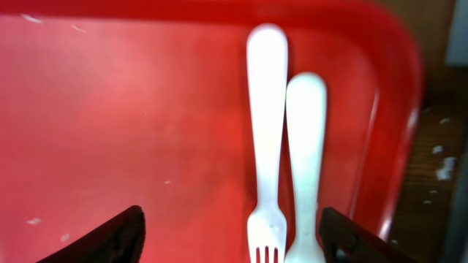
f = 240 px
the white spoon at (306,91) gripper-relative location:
4.1 cm to the right, 3.6 cm up, 5.6 cm forward
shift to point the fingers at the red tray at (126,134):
7.0 cm to the left, 0.4 cm up
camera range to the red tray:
15.6 cm
